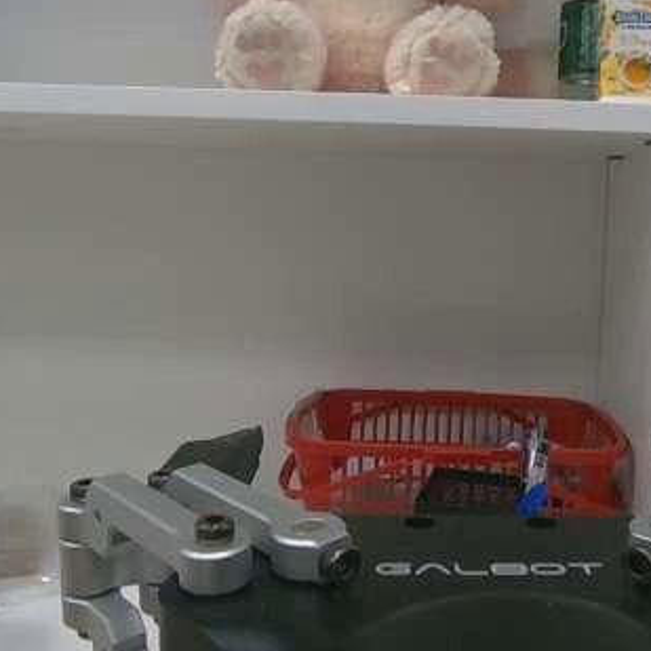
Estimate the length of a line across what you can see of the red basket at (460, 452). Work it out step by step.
Physical size ≈ 23.4 cm
Edges: (294, 451), (629, 454)
Apparent size = √((629 − 294)² + (454 − 451)²) = 335 px
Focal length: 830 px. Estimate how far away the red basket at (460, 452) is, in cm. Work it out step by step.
Distance = focal length × physical size / apparent size = 830 × 23.4 / 335 = 58.0 cm
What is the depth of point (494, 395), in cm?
73.6
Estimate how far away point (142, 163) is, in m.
0.749
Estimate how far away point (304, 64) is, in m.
0.525
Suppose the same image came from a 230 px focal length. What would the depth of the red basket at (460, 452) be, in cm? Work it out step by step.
Distance = focal length × physical size / apparent size = 230 × 23.4 / 335 = 16.1 cm
